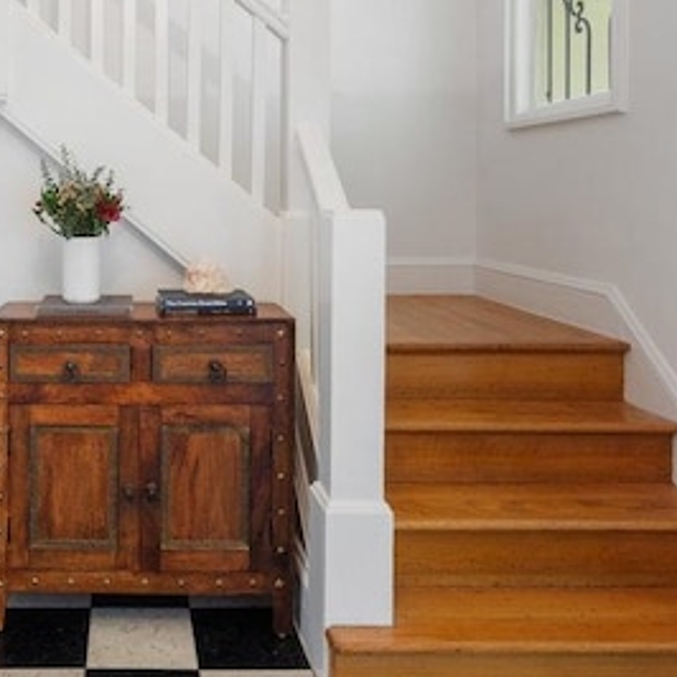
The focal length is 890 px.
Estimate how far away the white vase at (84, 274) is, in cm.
278.7
